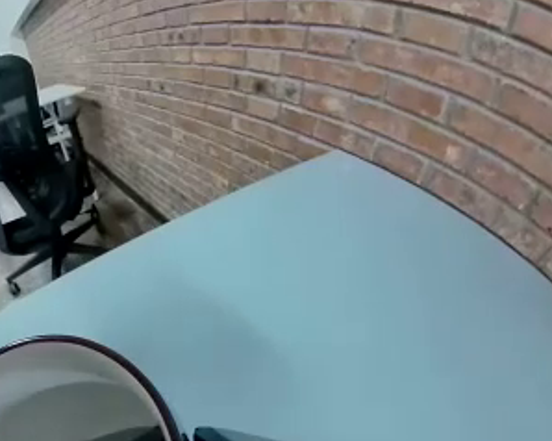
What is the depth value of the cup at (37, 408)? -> Roughly 7.9 centimetres.
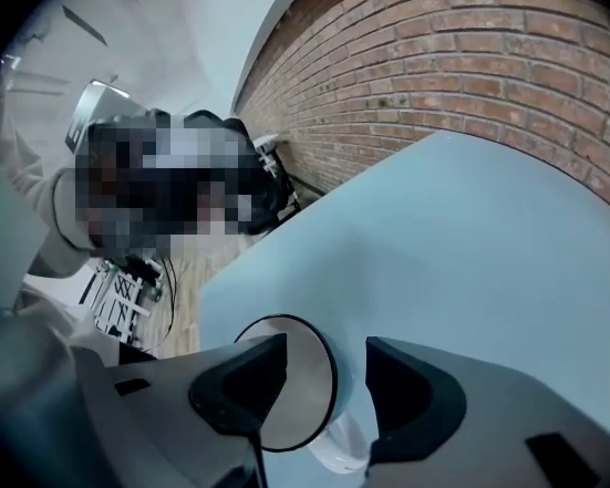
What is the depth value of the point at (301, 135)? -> Roughly 132.3 centimetres.
